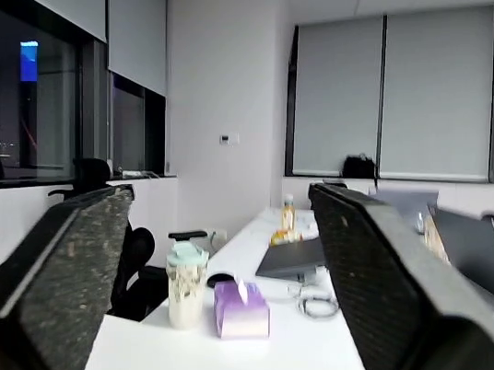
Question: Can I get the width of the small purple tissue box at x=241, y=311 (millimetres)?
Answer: Roughly 107 millimetres.

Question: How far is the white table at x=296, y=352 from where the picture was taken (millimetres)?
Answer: Roughly 495 millimetres.

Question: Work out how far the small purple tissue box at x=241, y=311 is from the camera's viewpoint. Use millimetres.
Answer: Roughly 527 millimetres.

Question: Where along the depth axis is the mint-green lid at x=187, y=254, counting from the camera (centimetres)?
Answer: Roughly 56.0 centimetres.

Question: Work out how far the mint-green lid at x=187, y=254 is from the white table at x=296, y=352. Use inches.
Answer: Roughly 10.2 inches.

